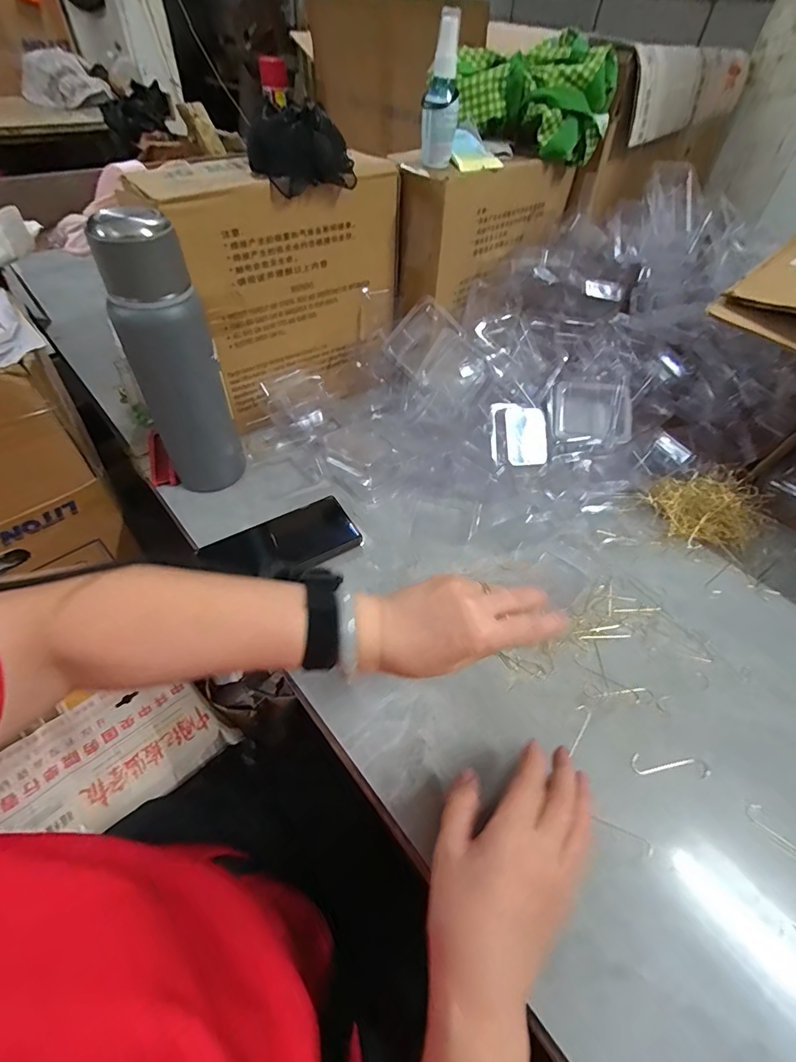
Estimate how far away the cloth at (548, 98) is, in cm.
57.9
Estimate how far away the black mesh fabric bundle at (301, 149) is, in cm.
46.8
